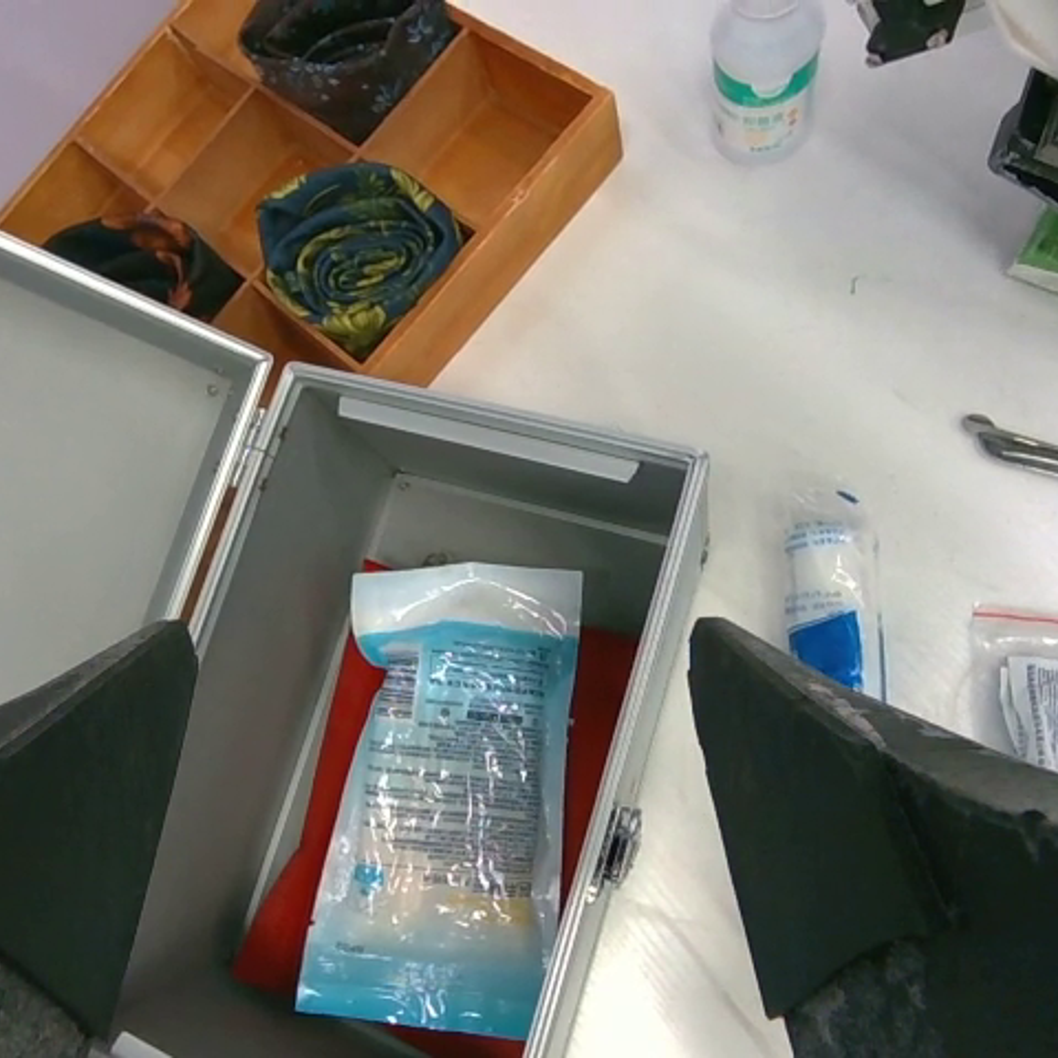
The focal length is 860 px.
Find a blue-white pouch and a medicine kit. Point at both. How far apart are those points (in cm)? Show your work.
Blue-white pouch: pixel (433, 926), depth ≈ 31.5 cm
Medicine kit: pixel (3, 463), depth ≈ 31.1 cm
Difference in the image plane ≈ 23.1 cm
Depth difference = 31.5 − 31.1 = 0.4 cm
Total distance = √(difference in the image plane² + depth difference²) = √(23.1² + 0.4²) = 23.1 cm
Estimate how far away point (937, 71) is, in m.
0.399
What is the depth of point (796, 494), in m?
0.371
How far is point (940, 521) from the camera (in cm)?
35.2
